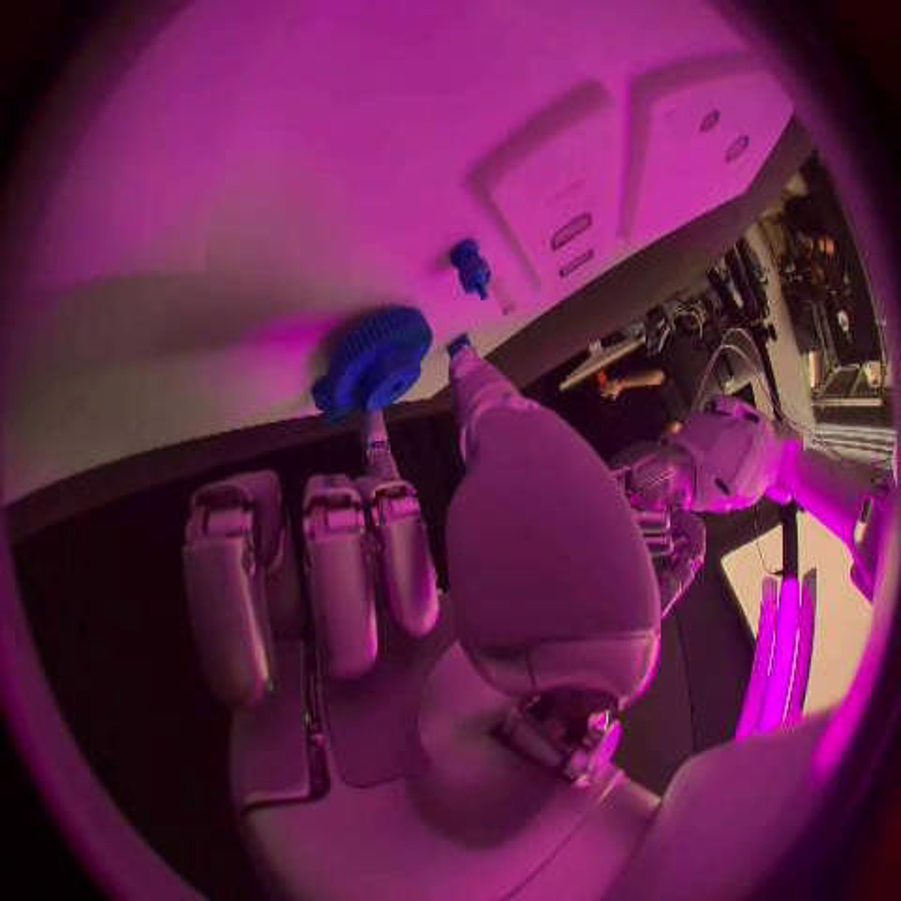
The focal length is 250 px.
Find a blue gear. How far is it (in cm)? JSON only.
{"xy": [374, 359], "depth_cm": 12.1}
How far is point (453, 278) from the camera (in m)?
0.116
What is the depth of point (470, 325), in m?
0.175
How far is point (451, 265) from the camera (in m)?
0.106
